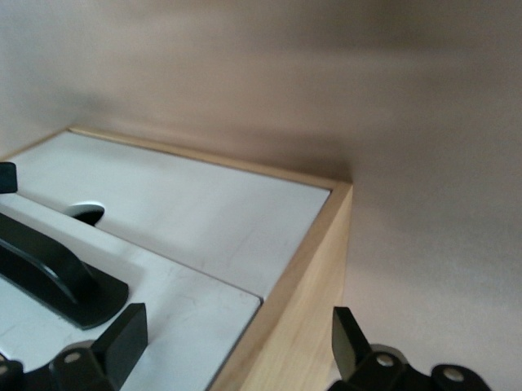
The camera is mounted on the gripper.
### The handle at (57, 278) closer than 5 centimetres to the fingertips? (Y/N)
N

